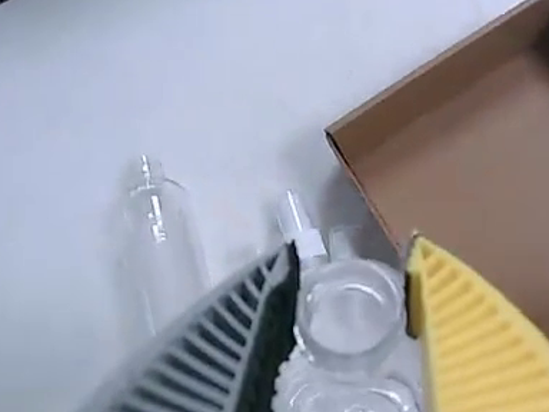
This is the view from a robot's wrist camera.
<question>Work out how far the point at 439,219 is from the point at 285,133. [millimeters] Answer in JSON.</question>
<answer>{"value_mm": 109}</answer>
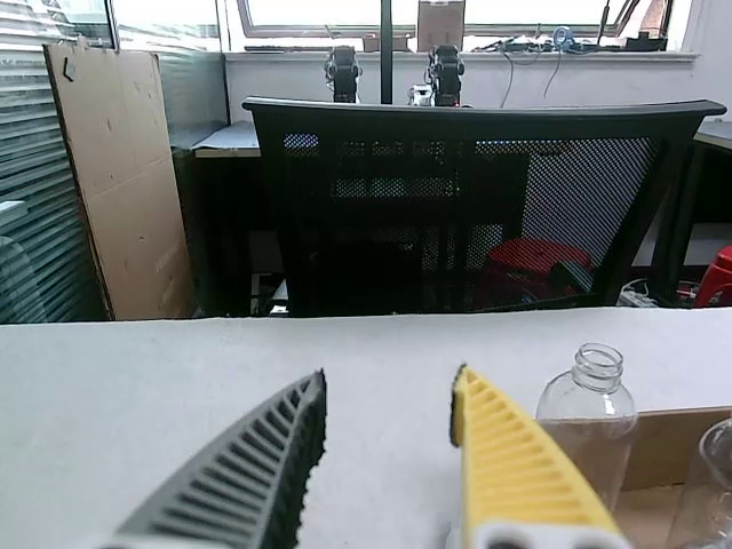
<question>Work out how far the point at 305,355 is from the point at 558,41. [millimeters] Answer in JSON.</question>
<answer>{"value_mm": 1955}</answer>
